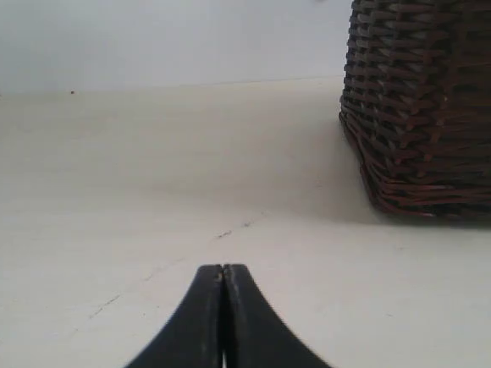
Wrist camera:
Input: Measure how far the basket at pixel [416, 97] is from the gripper's fingertips. I need it in centimetres.
Output: The fingertips are 28.0 cm from the basket.
